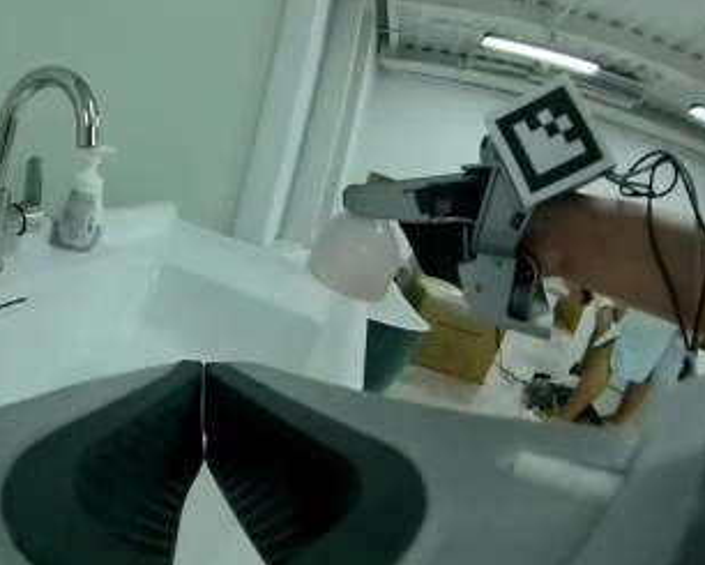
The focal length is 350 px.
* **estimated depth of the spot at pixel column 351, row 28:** 2.27 meters
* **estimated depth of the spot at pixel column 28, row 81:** 0.21 meters
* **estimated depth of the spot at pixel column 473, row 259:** 0.27 meters
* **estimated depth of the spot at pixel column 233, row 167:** 1.38 meters
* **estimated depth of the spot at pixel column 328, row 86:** 2.39 meters
